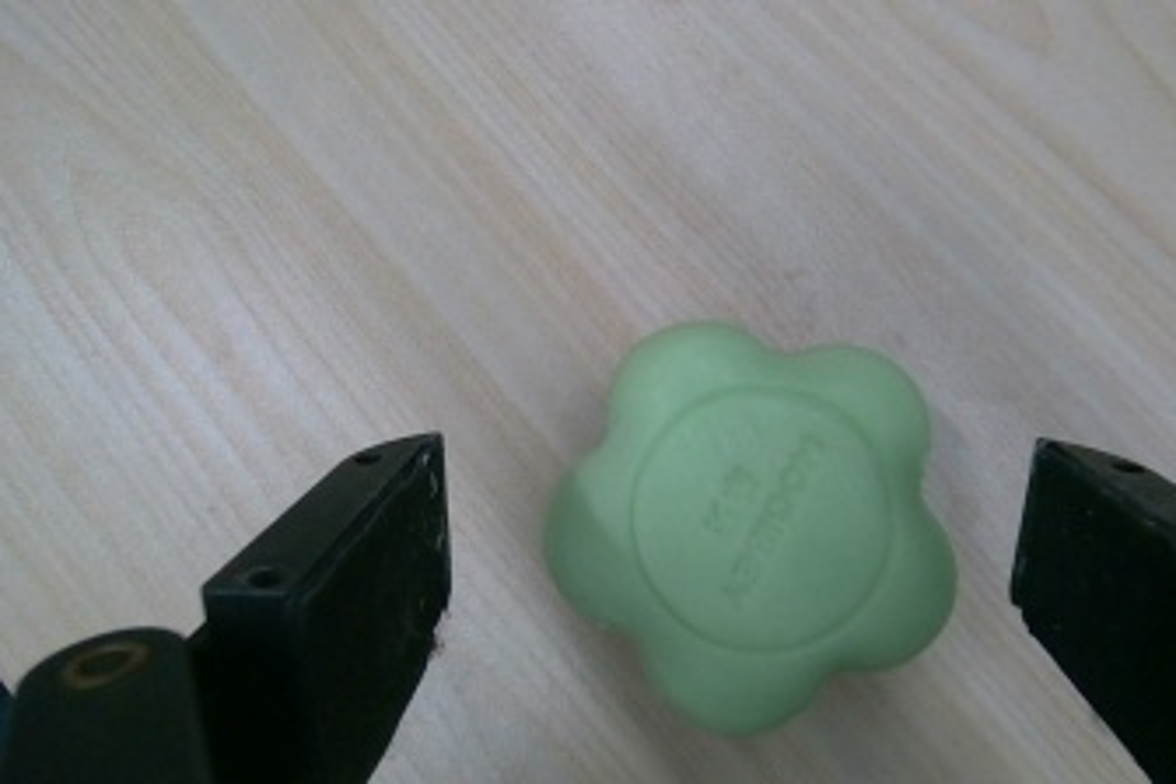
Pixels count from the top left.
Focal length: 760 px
- For my lab report, what is the width of the green flower-shaped soap? Reply in plain English.
- For the green flower-shaped soap, the width is 0.061 meters.
